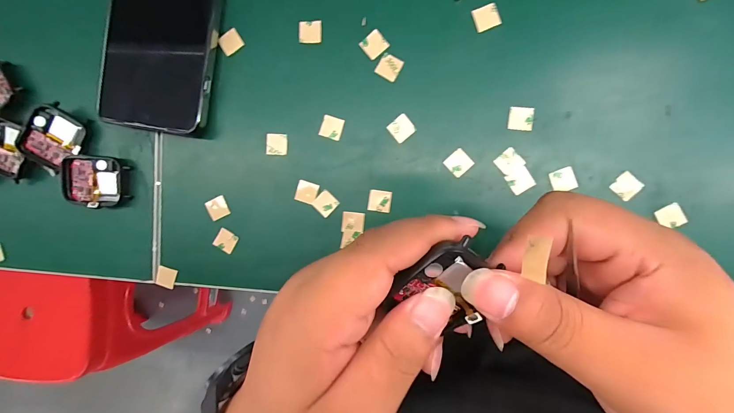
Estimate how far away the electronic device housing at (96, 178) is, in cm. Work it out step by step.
Endpoints: (61, 181), (128, 181)
Physical size: about 5.1 cm
Apparent size = 128 - 61 = 67 px
Focal length: about 320 px
Depth = focal length * physical size / apparent size = 320 * 5.1 / 67 = 24.4 cm
